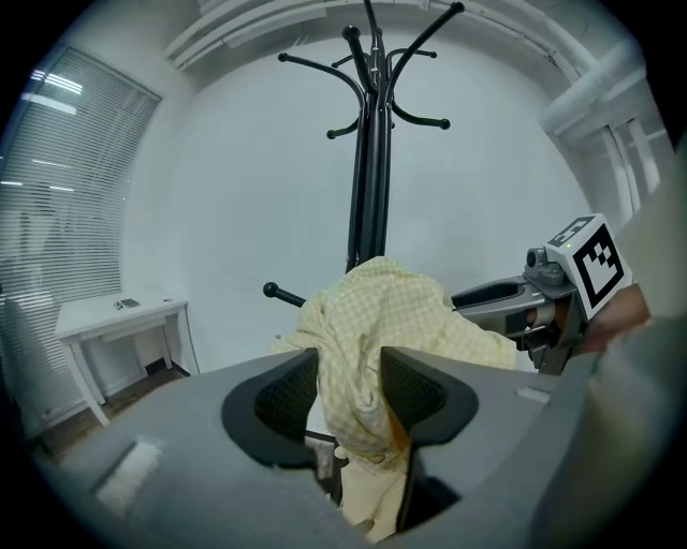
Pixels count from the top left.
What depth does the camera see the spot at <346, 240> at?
The camera is 60.5 cm from the spot at <346, 240>.
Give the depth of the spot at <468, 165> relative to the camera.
It's 48.8 cm away.
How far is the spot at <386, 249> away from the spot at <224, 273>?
Straight line: 78.1 cm.
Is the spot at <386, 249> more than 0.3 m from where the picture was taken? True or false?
true
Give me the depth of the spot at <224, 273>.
Around 71.7 cm.
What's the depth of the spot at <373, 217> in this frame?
It's about 21.2 cm away.
